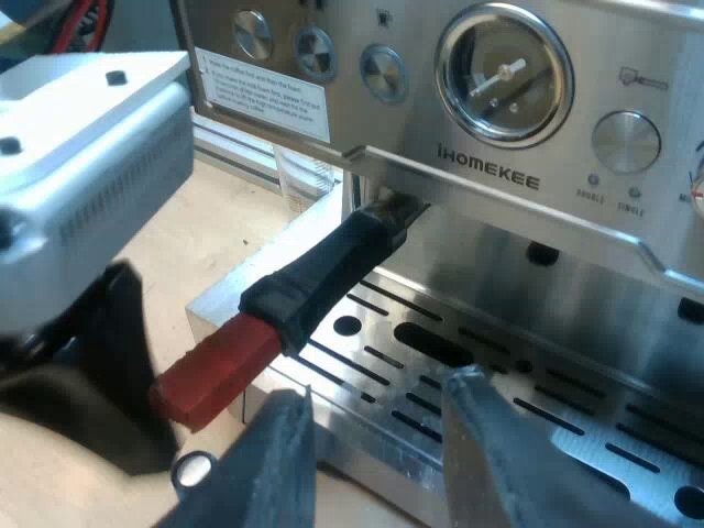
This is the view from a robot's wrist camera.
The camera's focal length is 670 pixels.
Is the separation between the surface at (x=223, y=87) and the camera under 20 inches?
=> Yes.
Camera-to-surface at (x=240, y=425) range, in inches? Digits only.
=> 17.9
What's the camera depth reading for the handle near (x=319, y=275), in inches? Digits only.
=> 10.9
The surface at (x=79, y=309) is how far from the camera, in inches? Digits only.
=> 8.6
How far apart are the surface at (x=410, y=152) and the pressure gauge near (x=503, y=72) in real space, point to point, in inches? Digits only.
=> 2.1
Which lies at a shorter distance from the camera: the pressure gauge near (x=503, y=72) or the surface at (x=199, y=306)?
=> pressure gauge near (x=503, y=72)
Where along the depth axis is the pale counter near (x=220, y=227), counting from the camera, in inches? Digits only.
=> 24.1
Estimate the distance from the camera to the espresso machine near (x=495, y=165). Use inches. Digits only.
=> 9.2
